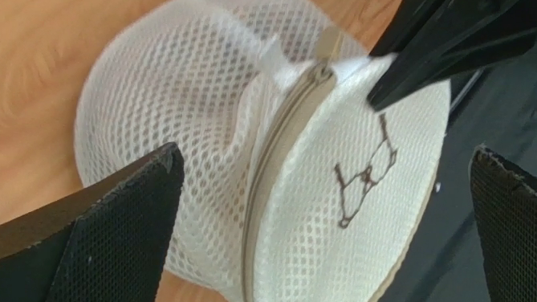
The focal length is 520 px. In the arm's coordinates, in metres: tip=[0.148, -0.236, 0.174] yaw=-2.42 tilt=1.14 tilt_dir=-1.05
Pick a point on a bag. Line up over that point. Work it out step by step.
Bag: at (236, 78)
Spot straight below the gripper: (267, 168)
Error right in the picture: about -0.007 m
Error up in the picture: about 0.041 m
Picture right, in the arm's axes = (cos(yaw), sin(yaw)) = (cos(-2.42), sin(-2.42)) = (-0.751, -0.661)
Picture up, in the arm's axes = (-sin(yaw), cos(yaw)) = (0.661, -0.751)
Move = error right * picture right + error up * picture up = -0.007 * (-0.751, -0.661) + 0.041 * (0.661, -0.751) = (0.032, -0.026) m
Target = tip + move = (0.148, -0.236) + (0.032, -0.026) = (0.180, -0.262) m
Length of the move = sqrt(0.032^2 + (-0.026)^2) = 0.041 m
Lined up to begin with (within 0.02 m)? 0.041 >= 0.02, so no
